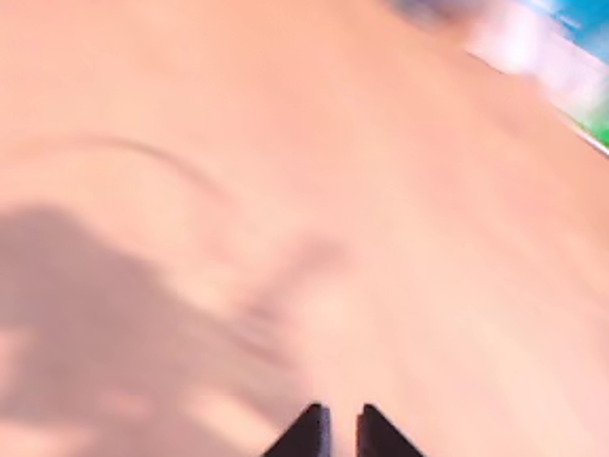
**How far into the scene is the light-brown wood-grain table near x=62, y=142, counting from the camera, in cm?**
57.3cm

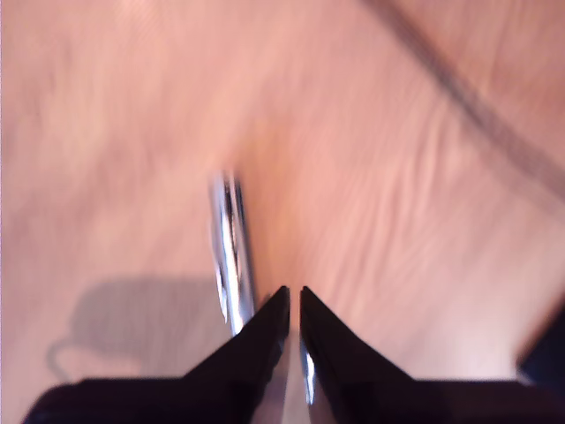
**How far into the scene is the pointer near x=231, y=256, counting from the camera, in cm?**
20.7cm

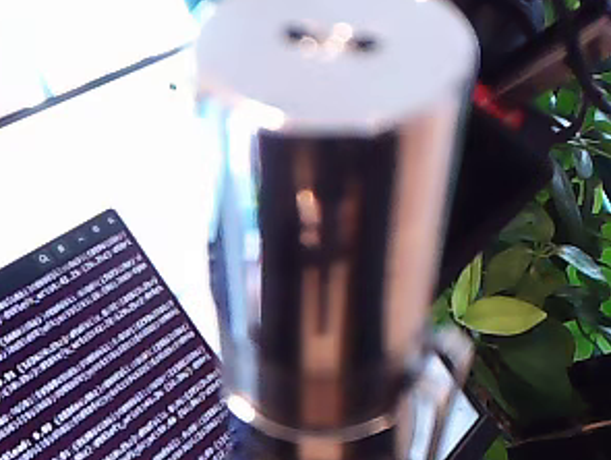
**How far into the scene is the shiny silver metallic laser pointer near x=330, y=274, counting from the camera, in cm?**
7.0cm

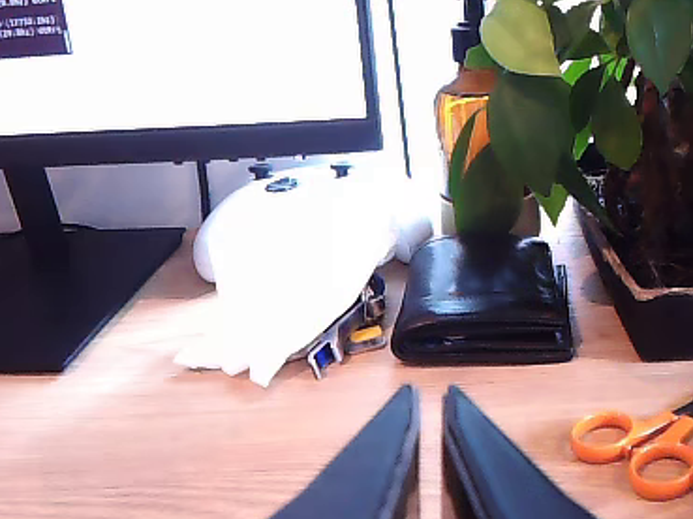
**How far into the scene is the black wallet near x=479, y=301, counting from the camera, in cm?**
44.7cm

